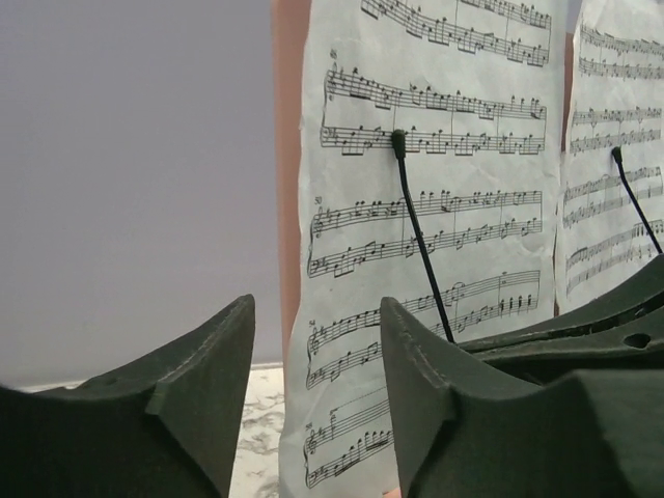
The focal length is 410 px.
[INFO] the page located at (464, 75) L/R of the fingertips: right
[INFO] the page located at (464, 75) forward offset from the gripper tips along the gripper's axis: 14.0 cm
